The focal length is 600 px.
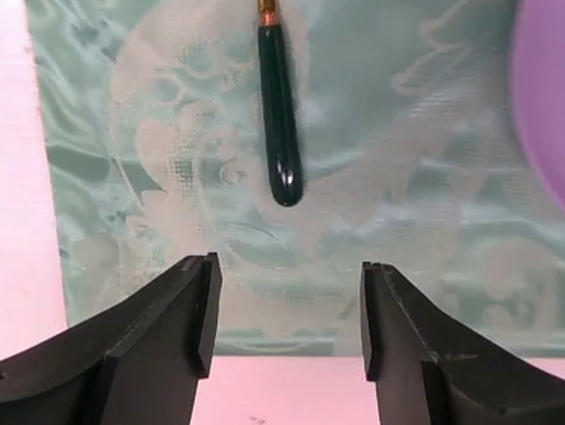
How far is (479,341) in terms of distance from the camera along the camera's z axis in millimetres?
92

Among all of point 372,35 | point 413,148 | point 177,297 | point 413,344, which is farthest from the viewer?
point 413,148

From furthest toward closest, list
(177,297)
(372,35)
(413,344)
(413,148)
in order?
(413,148) → (372,35) → (177,297) → (413,344)

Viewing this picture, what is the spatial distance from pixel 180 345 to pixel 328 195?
165mm

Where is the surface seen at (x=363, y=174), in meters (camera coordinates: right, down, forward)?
(0.038, -0.017, 0.273)

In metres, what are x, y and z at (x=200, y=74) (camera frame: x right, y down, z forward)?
(-0.035, -0.059, 0.257)

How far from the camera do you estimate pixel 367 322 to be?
0.145 metres

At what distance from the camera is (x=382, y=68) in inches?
9.88

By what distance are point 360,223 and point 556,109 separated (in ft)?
0.333

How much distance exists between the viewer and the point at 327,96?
25.8 centimetres

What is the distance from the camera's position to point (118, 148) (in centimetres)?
27.5

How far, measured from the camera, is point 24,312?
1.060 feet

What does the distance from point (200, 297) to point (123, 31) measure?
0.493 ft

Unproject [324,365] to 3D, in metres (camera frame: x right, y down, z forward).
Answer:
(0.023, 0.084, 0.329)

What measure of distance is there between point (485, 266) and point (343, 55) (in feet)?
0.414

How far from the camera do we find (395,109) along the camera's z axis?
25.9 centimetres

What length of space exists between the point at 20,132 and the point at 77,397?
0.231m

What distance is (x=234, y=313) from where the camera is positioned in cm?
31.5

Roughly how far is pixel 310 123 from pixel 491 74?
0.265 feet

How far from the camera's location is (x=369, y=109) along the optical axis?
0.850 feet

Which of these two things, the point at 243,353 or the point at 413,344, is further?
the point at 243,353

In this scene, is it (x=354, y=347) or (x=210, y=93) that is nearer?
(x=210, y=93)

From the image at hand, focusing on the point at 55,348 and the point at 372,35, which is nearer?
the point at 55,348
